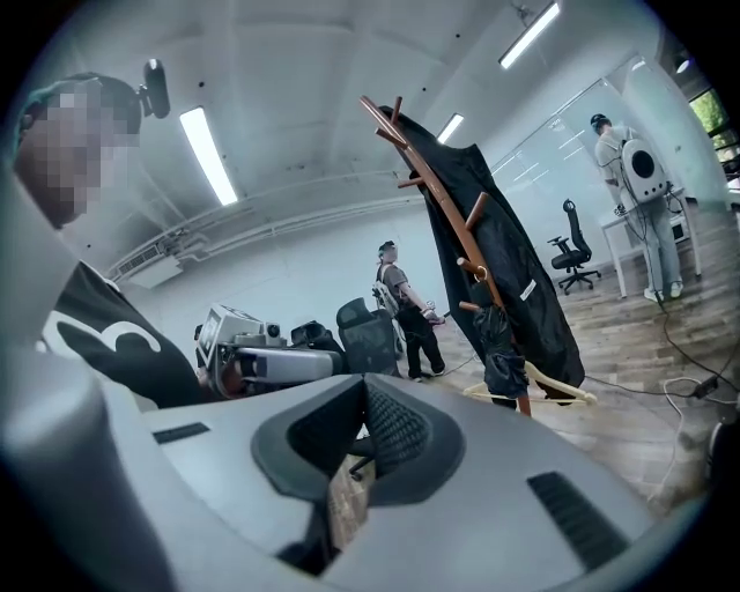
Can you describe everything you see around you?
I'm in a bright room with white walls, a wood-look floor and strip lights on the ceiling. A wooden coat stand with a black garment and a pale hanger on it stands in front of me, and a person with a head-mounted device is close by on the left. Two more people wearing pack-like devices on their backs stand further away, near dark office chairs and a white desk.
Am I right that the spot at (383, 214) is closer to the camera than the spot at (326, 186), or not? (Y/N)
N
Find the distance between the spot seen at (505, 348) and the camera. I need it in feet. Leave out the unit.
1.1
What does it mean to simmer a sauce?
Cook it gently just below boiling
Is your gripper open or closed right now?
It looks closed or nearly closed, with the tips together and a gap left between the curved pads.
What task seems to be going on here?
Possibly handling clothes at a coat stand
